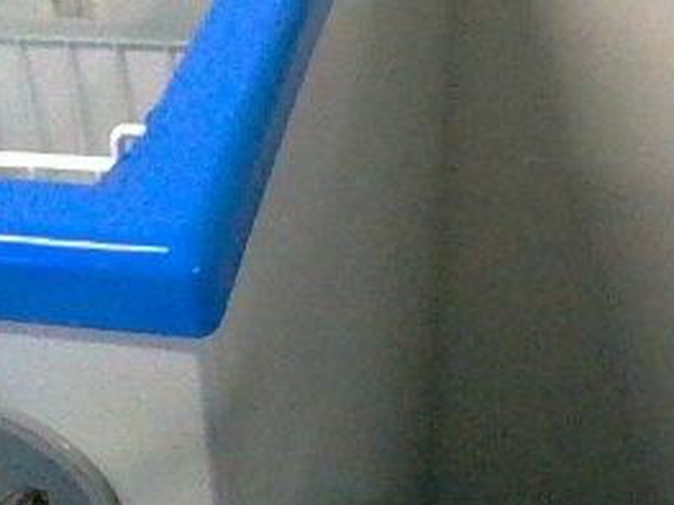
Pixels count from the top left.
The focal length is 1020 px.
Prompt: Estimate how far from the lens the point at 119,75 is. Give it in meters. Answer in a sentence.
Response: Looking through the camera, the point at 119,75 is about 0.870 m away.

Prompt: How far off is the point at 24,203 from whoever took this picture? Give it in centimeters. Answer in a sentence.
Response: The camera is separated from the point at 24,203 by 26.8 cm.

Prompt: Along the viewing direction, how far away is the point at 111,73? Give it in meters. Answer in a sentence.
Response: In this image, the depth of the point at 111,73 is roughly 0.870 m.

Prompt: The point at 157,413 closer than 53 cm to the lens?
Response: Yes

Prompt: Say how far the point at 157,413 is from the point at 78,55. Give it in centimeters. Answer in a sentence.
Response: The point at 157,413 and the point at 78,55 are 65.1 cm apart.

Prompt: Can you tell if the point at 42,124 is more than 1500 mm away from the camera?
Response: No

